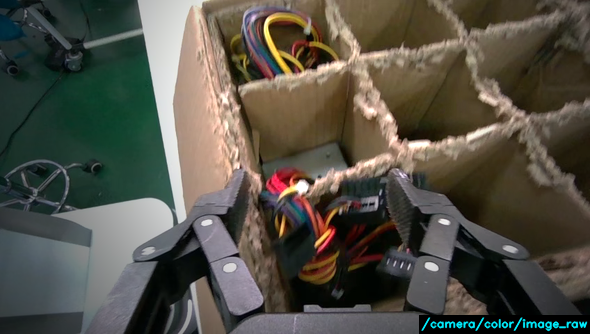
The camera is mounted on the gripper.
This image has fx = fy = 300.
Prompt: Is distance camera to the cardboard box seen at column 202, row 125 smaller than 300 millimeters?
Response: Yes

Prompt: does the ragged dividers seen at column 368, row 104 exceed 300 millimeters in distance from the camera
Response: No

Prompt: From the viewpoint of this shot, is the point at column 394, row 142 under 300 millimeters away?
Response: Yes

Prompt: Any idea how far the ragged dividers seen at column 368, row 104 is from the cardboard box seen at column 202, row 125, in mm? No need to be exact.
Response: 119 millimeters

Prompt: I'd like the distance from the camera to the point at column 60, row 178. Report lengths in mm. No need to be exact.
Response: 1280 millimeters

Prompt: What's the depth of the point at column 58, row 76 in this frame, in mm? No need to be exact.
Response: 1534 millimeters

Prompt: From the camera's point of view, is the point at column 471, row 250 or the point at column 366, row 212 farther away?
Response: The point at column 366, row 212

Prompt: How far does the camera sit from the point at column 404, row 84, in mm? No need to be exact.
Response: 258 millimeters

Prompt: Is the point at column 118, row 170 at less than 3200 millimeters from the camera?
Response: Yes

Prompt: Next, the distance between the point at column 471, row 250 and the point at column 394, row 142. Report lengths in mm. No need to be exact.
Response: 107 millimeters

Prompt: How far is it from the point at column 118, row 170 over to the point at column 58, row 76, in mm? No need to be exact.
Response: 691 millimeters

